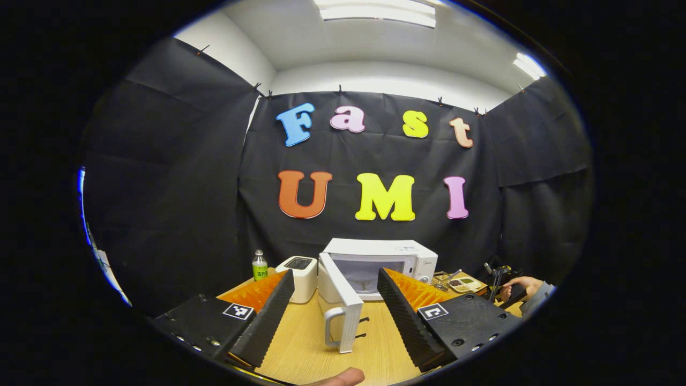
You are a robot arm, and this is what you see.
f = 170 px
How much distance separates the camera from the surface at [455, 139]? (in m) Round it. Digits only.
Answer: 0.91
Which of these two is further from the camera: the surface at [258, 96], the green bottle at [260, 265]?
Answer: surface at [258, 96]
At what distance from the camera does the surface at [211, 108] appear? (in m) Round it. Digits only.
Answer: 0.61
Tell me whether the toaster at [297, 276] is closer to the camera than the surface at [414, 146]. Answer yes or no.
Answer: yes
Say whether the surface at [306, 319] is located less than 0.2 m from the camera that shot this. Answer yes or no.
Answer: no
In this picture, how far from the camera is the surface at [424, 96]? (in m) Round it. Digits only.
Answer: 1.02
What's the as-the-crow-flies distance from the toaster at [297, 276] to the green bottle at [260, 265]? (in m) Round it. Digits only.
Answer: 0.16
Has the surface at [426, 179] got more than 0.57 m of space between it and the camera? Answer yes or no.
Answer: yes
